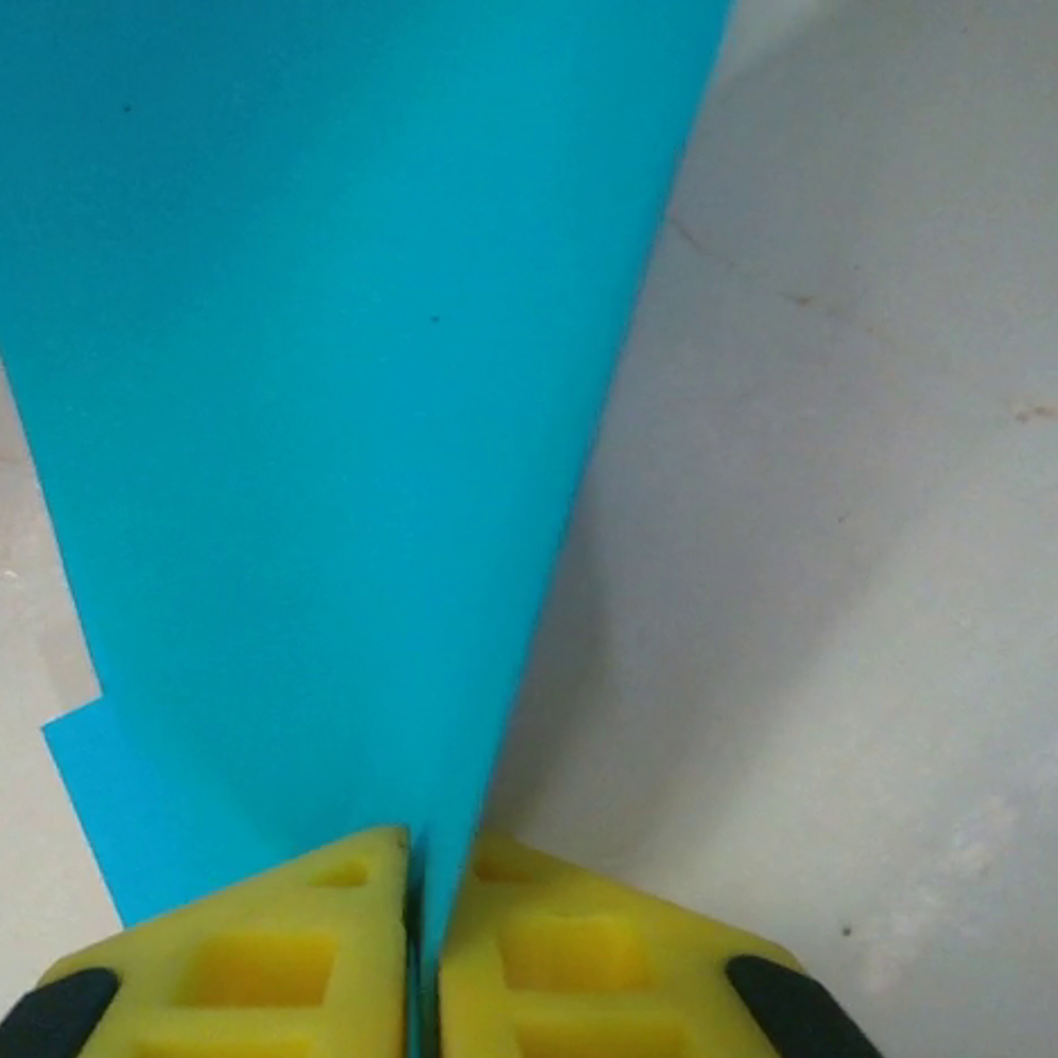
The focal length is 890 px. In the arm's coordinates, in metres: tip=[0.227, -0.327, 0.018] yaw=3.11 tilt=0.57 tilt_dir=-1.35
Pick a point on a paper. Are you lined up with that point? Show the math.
Paper: at (342, 385)
Spot straight below the gripper: (428, 862)
Gap right in the image: about -0.009 m
Gap up in the image: about 0.054 m
Image right, in the arm's axes = (cos(yaw), sin(yaw)) = (cos(3.11), sin(3.11)) = (-1.000, 0.032)
Image up, in the arm's axes = (-sin(yaw), cos(yaw)) = (-0.032, -1.000)
Move = gap right * image right + gap up * image up = -0.009 * (-1.000, 0.032) + 0.054 * (-0.032, -1.000) = (0.007, -0.054) m
Goal = tip + move = (0.227, -0.327) + (0.007, -0.054) = (0.234, -0.381) m
Distance to move = sqrt(0.007^2 + (-0.054)^2) = 0.054 m
Lined up (within 0.02 m)? 0.054 >= 0.02, so no
